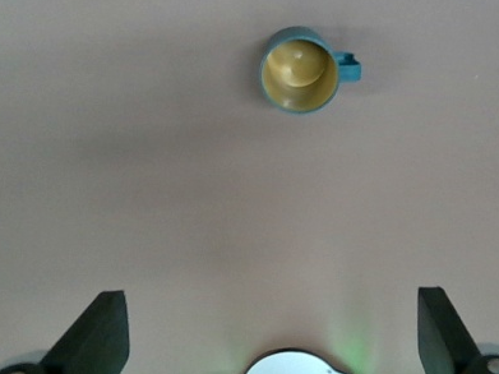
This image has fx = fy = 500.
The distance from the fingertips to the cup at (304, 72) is 43.3 centimetres.
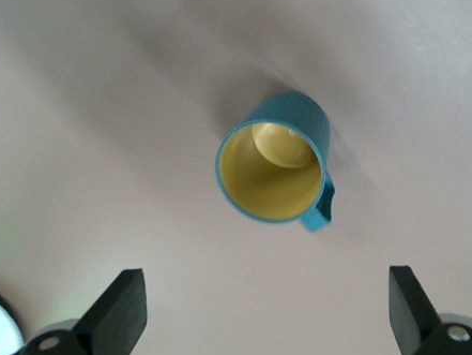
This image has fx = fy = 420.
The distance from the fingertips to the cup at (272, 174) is 19.7 centimetres.
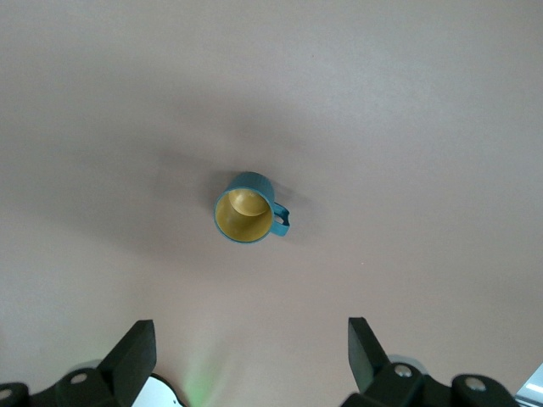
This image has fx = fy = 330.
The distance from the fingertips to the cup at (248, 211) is 36.0 centimetres.
